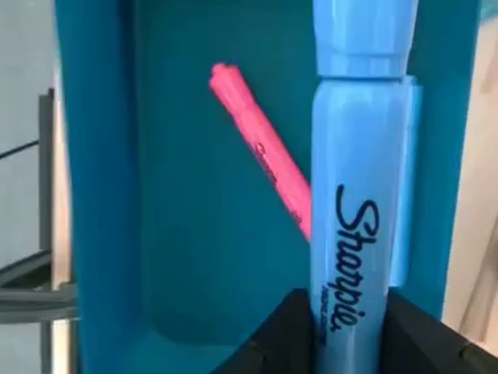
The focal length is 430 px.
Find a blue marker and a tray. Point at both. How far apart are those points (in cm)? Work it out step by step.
Blue marker: at (356, 194), depth ≈ 7.8 cm
Tray: at (184, 247), depth ≈ 28.1 cm
Difference across the image ≈ 9.0 cm
Depth difference = 28.1 − 7.8 = 20.3 cm
Distance = √(difference across the image² + depth difference²) = √(9.0² + 20.3²) = 22.2 cm
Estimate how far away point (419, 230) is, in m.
0.244
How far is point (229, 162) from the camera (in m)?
0.266
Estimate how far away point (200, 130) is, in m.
0.262
